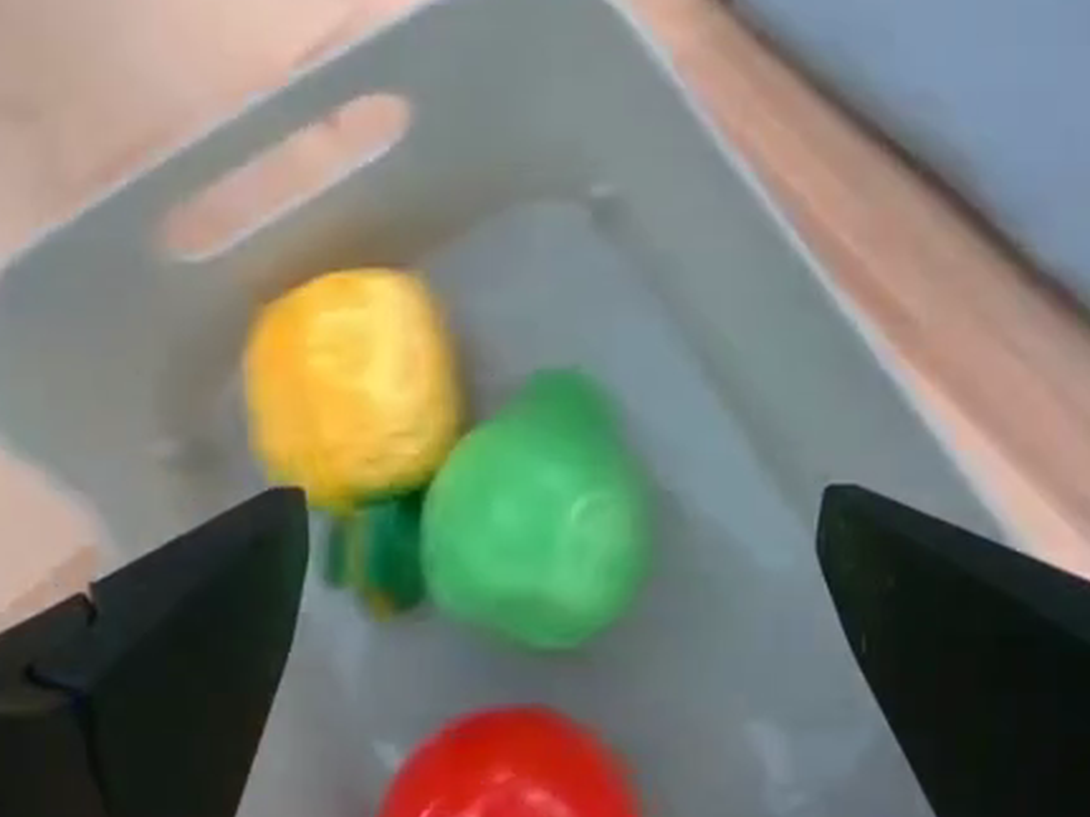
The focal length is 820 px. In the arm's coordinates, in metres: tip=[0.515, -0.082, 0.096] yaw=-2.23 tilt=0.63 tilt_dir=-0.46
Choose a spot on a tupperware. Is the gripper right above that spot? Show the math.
Tupperware: at (471, 64)
Going straight down, the gripper lands at: (587, 554)
Offset right in the picture ≈ -0.018 m
Offset up in the picture ≈ 0.091 m
Picture right, in the arm's axes = (cos(yaw), sin(yaw)) = (cos(-2.23), sin(-2.23)) = (-0.612, -0.790)
Picture up, in the arm's axes = (-sin(yaw), cos(yaw)) = (0.790, -0.612)
Move = offset right * picture right + offset up * picture up = -0.018 * (-0.612, -0.790) + 0.091 * (0.790, -0.612) = (0.083, -0.041) m
New position = tip + move = (0.515, -0.082) + (0.083, -0.041) = (0.598, -0.123) m
Distance to move = sqrt(0.083^2 + (-0.041)^2) = 0.093 m
Lined up (within 0.02 m)? 0.093 >= 0.02, so no
